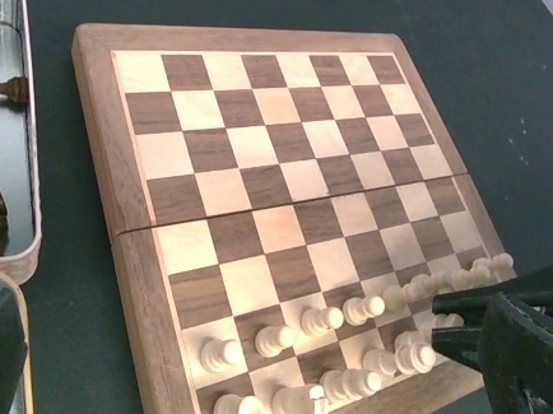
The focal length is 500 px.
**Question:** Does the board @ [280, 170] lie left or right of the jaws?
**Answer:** Right.

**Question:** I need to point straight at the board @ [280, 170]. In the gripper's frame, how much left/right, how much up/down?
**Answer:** Right: 1.6 cm, down: 8.3 cm.

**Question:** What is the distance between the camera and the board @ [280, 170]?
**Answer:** 33.4 cm.

